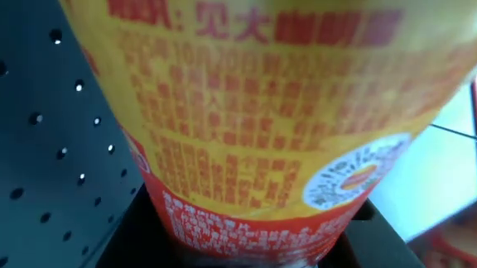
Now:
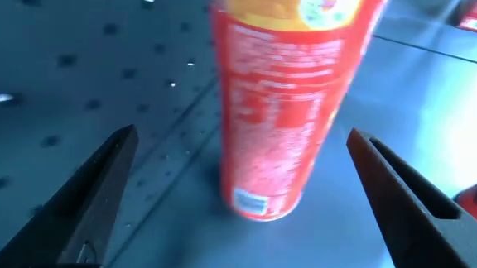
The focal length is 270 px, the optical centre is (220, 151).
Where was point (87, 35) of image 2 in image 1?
[36, 166]
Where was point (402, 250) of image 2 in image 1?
on the gripper
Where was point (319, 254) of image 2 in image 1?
out of view
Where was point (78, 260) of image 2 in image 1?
on the gripper
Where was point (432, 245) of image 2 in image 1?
on the gripper
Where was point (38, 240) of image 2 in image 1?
on the gripper
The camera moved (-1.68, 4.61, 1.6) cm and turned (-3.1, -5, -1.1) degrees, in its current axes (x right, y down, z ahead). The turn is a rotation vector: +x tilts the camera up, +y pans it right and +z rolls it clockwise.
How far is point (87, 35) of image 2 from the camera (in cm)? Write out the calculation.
Match in image 1: (36, 166)
Lens distortion: small
With the camera's turn undone = (36, 166) rotated by (3.1, 5, 1.1) degrees = (69, 148)
Disparity in y = 148 - 35 = 113 px
Pixels from centre = 148 - 151 = -3 px
Depth = (focal length · move down - pixels from centre · move ahead) / disparity = (270 · 4.61 - (-3) · 1.6) / 113 = (1244.7 - (-4.8)) / 113 = 1249.5 / 113 = 11.1 cm
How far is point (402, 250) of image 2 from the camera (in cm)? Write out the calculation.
Match in image 1: it moves with the camera, so can't triangulate
Depth ≈ 8.7 cm
